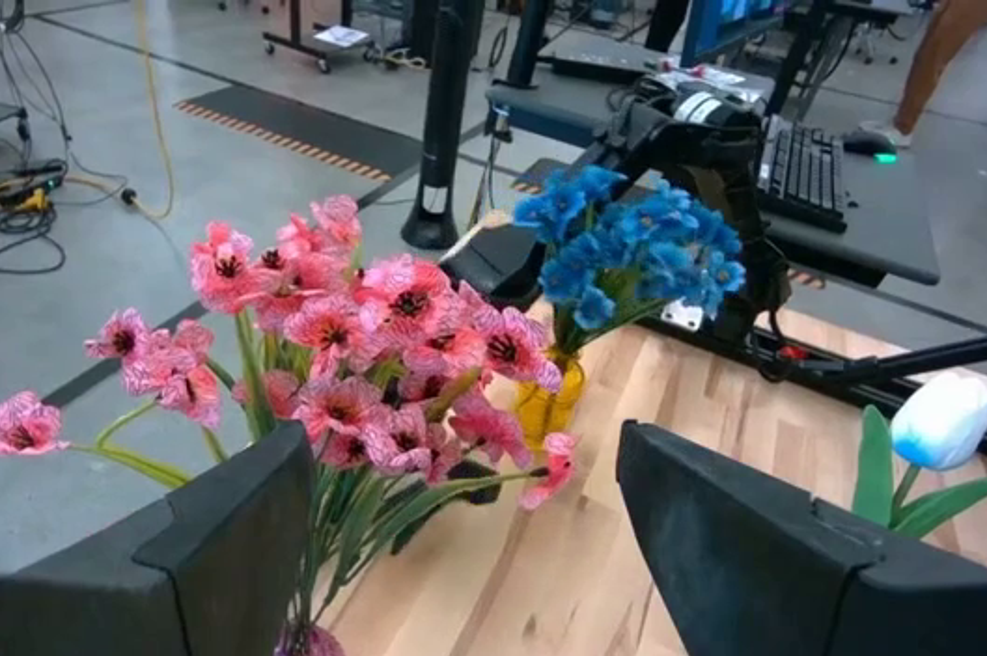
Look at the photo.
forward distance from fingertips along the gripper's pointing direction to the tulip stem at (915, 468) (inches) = 6.3
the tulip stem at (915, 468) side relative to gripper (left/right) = right
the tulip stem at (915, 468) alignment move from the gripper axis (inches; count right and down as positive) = [9.3, 4.1]
